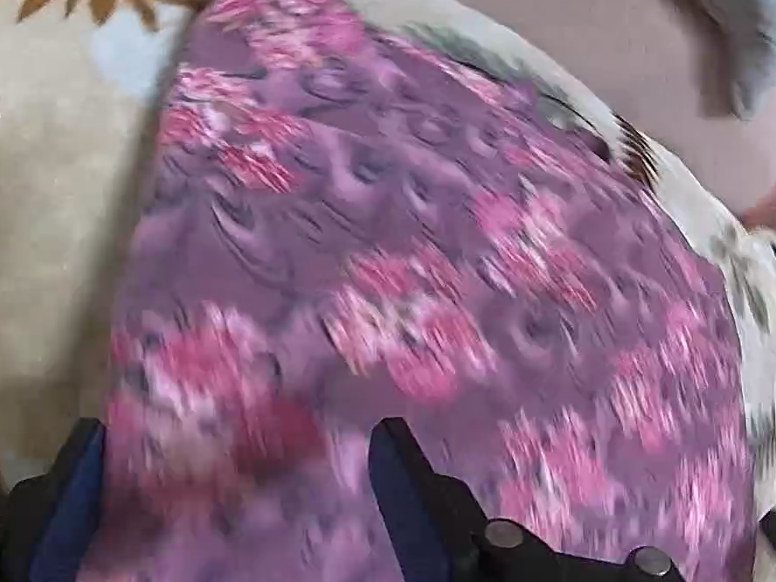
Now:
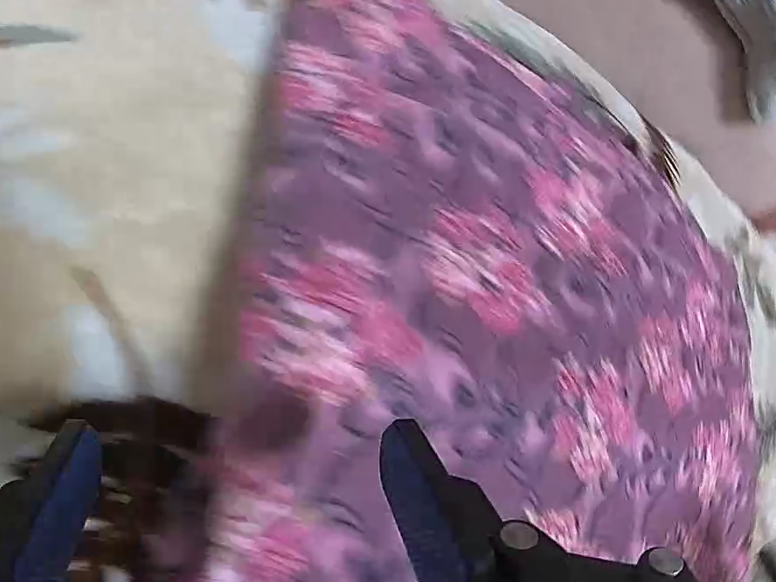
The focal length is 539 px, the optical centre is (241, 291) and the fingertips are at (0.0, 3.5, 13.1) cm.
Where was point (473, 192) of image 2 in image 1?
[398, 230]
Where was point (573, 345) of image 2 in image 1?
[526, 400]
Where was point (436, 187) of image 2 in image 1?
[350, 229]
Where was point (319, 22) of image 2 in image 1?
[216, 39]
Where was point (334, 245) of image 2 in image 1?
[214, 311]
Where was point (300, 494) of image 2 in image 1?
out of view
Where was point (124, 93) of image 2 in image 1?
out of view
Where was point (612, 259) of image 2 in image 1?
[577, 289]
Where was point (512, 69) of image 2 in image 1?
[457, 75]
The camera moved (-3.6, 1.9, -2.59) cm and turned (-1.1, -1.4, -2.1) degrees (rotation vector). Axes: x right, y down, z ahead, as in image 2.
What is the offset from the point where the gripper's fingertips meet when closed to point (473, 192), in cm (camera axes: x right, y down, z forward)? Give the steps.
Match in image 1: (398, 230)
Lens distortion: too large to triangulate
Estimated depth ~ 22.0 cm
Right of the camera ~ 10.3 cm
Down from the camera ~ -4.4 cm
From the fingertips = (right, down, depth) - fingertips = (10.3, -4.4, 22.0) - (0.0, 3.5, 13.1) = (10.3, -7.9, 8.9) cm
Would closing now pinch that exact spot? no
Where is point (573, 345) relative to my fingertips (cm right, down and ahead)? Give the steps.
Match in image 1: (526, 400)
Lens distortion: too large to triangulate
Estimated depth ~ 22.1 cm
Right of the camera ~ 15.9 cm
Down from the camera ~ 2.6 cm
From the fingertips = (right, down, depth) - fingertips = (15.9, 2.6, 22.1) - (0.0, 3.5, 13.1) = (15.9, -0.9, 9.0) cm
Would closing now pinch that exact spot? no
